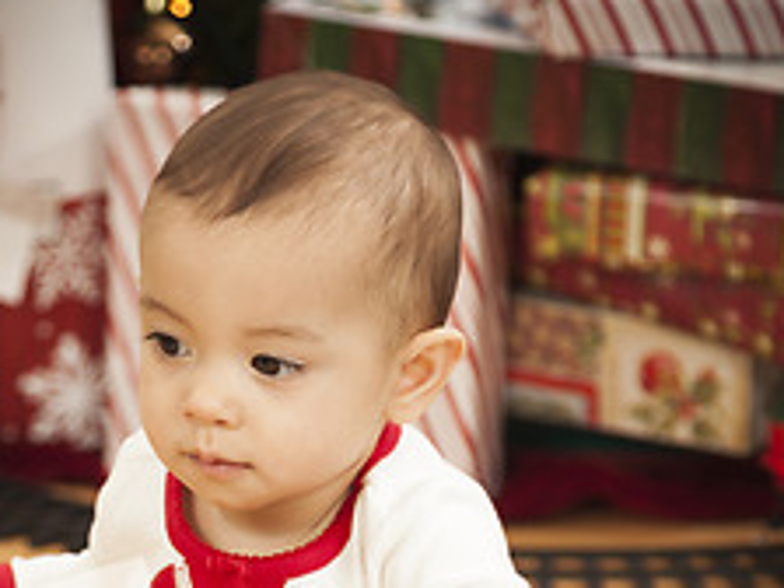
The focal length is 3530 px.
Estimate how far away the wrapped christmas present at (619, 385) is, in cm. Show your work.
Opposite edges: (507, 353), (762, 399)
Actual size ≈ 17.8 cm
Size in the image = sqrt((762 - 507)^2 + (399 - 353)^2) = 259 px
Depth = focal length * actual size / size in the image = 3530 * 17.8 / 259 = 242.6 cm
